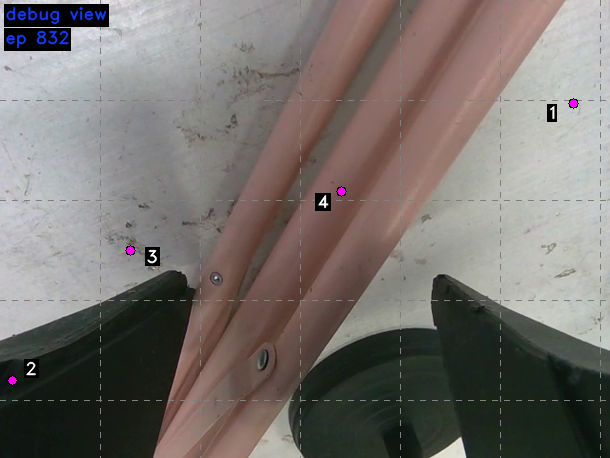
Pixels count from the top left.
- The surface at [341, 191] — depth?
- 13.1 centimeters
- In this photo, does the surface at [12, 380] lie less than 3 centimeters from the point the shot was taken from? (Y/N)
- N
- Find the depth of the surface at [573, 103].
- 15.2 centimeters
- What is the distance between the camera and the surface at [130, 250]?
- 15.4 centimeters
